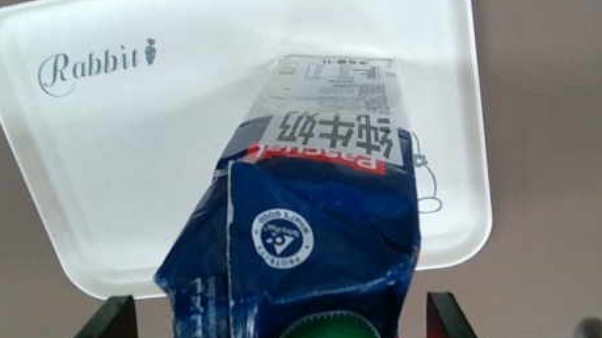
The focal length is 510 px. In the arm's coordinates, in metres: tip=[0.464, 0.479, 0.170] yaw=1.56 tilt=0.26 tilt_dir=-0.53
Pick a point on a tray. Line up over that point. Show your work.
Tray: pixel (156, 143)
Going straight down, the gripper lands at: (282, 303)
Error right in the image: about -0.113 m
Error up in the image: about -0.014 m (as if seen from straight overhead; perspective puts the point's pixel above the landing spot)
Image right, in the arm's axes = (cos(yaw), sin(yaw)) = (cos(1.56), sin(1.56)) = (0.011, 1.000)
Image up, in the arm's axes = (-sin(yaw), cos(yaw)) = (-1.000, 0.011)
Move = error right * image right + error up * image up = -0.113 * (0.011, 1.000) + (-0.014) * (-1.000, 0.011) = (0.013, -0.113) m
Goal = tip + move = (0.464, 0.479) + (0.013, -0.113) = (0.477, 0.366) m
Distance to move = sqrt(0.013^2 + (-0.113)^2) = 0.114 m
Lined up to begin with (within 0.02 m)? 0.114 >= 0.02, so no
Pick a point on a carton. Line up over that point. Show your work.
Carton: pixel (301, 249)
Going straight down, the gripper lands at: (282, 303)
Error right in the image: about 0.010 m
Error up in the image: about 0.033 m
Image right, in the arm's axes = (cos(yaw), sin(yaw)) = (cos(1.56), sin(1.56)) = (0.011, 1.000)
Image up, in the arm's axes = (-sin(yaw), cos(yaw)) = (-1.000, 0.011)
Move = error right * image right + error up * image up = 0.010 * (0.011, 1.000) + 0.033 * (-1.000, 0.011) = (-0.033, 0.010) m
Goal = tip + move = (0.464, 0.479) + (-0.033, 0.010) = (0.431, 0.489) m
Distance to move = sqrt((-0.033)^2 + 0.010^2) = 0.034 m
Lined up to begin with (within 0.02 m)? 0.034 >= 0.02, so no
